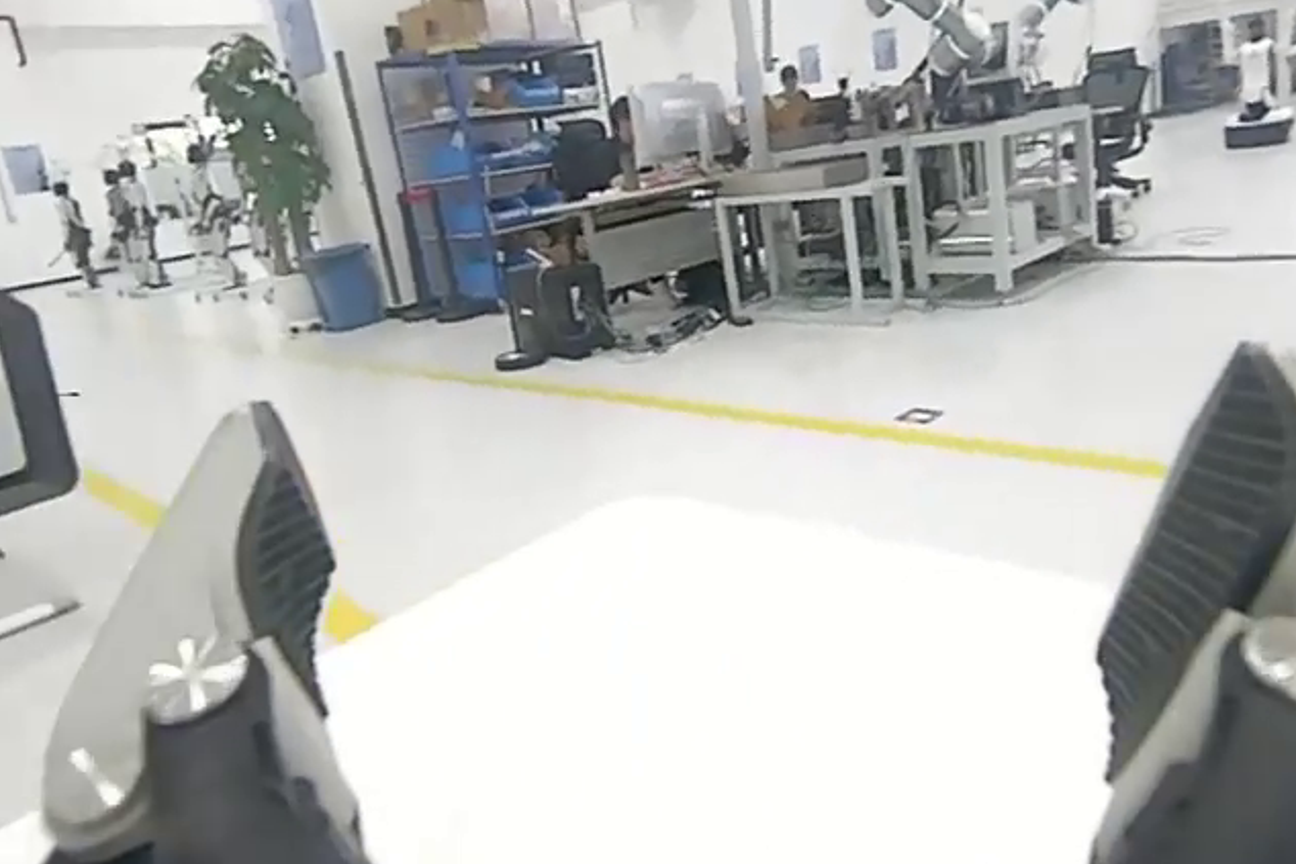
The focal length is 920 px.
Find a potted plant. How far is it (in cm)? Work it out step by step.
Position in the image: (262, 123)
Edges: (227, 40), (312, 243)
Apparent size = sqrt((312 - 227)^2 + (243 - 40)^2) = 220 px
Real size: about 134.8 cm
Distance from the camera = focal length * real size / apparent size = 920 * 134.8 / 220 = 563.7 cm
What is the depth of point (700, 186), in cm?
442.9
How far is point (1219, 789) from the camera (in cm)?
6.3
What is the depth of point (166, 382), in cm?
472.2
